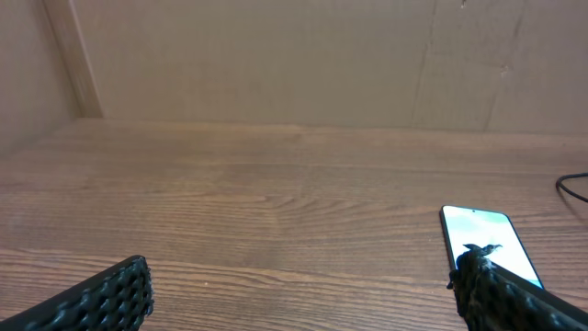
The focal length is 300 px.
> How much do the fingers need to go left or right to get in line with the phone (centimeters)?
21.2 right
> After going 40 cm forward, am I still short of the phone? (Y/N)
N
